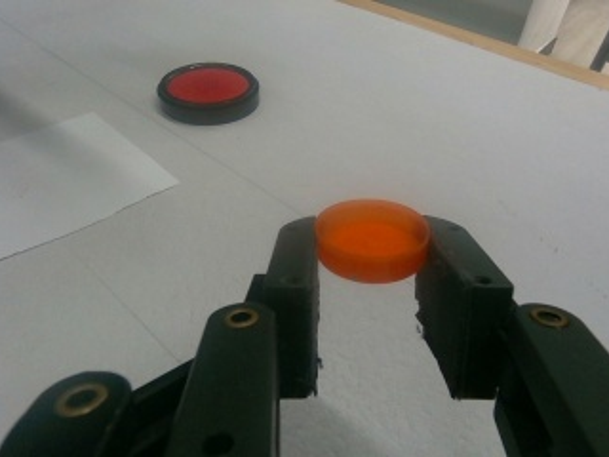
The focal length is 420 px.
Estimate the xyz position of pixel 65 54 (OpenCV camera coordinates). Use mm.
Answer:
(-192, -141, 345)

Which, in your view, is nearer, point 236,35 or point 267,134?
point 267,134

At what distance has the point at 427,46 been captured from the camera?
386mm

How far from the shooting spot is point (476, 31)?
1.498 metres

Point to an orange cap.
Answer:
(372, 237)

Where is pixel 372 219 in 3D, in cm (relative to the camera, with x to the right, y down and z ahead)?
(1.8, -0.2, 10.6)

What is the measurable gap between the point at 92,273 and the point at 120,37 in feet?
0.899

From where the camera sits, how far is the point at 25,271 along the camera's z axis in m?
0.188

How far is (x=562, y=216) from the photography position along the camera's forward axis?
0.725 ft

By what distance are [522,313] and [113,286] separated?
0.166 metres

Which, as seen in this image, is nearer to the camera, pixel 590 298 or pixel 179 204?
pixel 590 298

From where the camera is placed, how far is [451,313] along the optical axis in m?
0.077

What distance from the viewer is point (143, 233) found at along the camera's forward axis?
0.207m

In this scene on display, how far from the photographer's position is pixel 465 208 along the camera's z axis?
224 mm

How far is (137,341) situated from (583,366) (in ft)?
0.500

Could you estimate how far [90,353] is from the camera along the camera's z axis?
0.528 ft

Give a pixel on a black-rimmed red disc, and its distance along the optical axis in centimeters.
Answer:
(210, 92), 28.4 centimeters

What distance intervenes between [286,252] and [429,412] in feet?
0.317

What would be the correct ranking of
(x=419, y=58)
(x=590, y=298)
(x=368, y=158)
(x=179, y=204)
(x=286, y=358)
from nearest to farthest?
1. (x=286, y=358)
2. (x=590, y=298)
3. (x=179, y=204)
4. (x=368, y=158)
5. (x=419, y=58)
